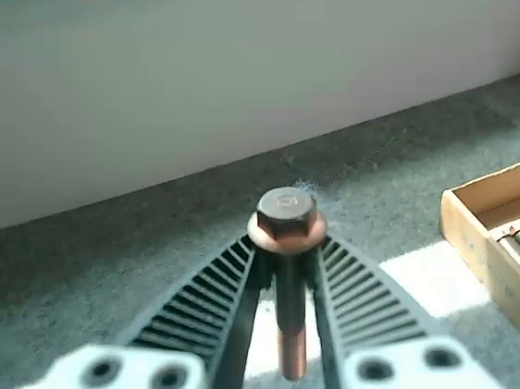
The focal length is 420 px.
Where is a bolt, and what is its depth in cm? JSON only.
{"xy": [288, 221], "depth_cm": 11.3}
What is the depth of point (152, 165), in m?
0.488
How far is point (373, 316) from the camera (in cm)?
8.7
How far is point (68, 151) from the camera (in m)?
0.447
